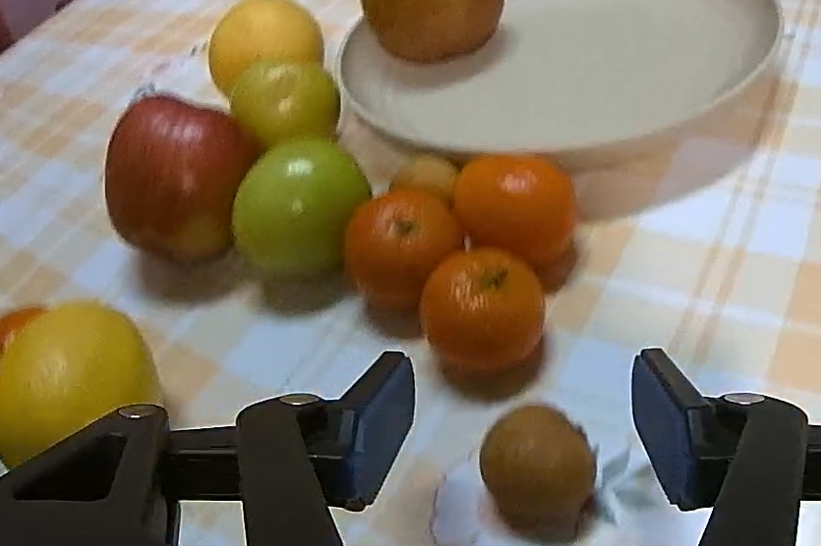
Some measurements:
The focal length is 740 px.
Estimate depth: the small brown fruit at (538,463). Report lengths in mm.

162 millimetres.

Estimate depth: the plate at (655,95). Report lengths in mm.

299 millimetres.

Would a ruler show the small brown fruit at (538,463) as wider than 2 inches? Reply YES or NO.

NO.

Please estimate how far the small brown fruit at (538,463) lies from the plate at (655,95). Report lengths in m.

0.179 metres.

